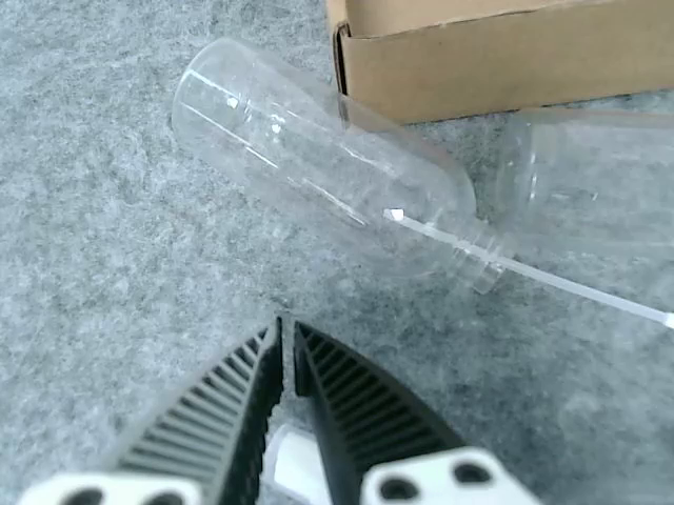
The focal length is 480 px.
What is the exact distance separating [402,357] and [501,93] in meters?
0.09

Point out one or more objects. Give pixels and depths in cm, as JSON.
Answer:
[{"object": "box wall", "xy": [495, 58], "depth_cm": 14.4}]

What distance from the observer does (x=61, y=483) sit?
0.235ft

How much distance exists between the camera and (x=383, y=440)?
8.8 centimetres

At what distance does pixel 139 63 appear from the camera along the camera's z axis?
185 millimetres

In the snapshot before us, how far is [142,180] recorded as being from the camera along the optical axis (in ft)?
0.56

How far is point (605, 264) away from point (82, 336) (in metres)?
0.17

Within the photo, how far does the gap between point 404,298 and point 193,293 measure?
2.74 inches

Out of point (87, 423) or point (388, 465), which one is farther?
point (87, 423)

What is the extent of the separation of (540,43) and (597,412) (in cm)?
10.8

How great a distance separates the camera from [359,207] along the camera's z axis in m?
0.15

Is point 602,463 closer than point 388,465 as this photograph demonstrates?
No

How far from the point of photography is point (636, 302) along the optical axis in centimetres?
14.3

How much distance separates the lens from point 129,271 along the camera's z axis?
0.533ft

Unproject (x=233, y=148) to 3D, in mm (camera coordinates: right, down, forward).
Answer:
(-32, -35, 159)

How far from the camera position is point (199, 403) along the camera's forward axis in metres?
0.10

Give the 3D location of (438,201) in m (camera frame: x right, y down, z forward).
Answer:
(0.033, -0.016, 0.144)
